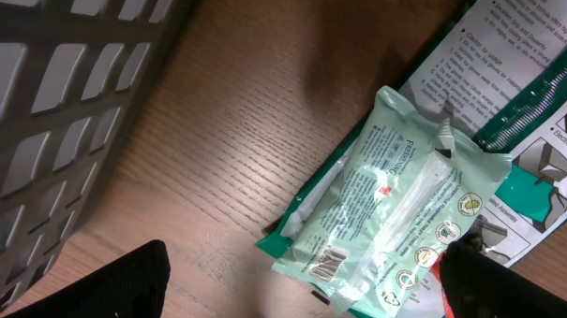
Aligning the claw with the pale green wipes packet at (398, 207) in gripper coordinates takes 5.3 cm right and 2.8 cm down.
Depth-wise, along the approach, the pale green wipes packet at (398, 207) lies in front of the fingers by 6.5 cm.
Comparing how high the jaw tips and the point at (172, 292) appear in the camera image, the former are higher.
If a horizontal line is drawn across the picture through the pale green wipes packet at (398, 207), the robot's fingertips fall below it.
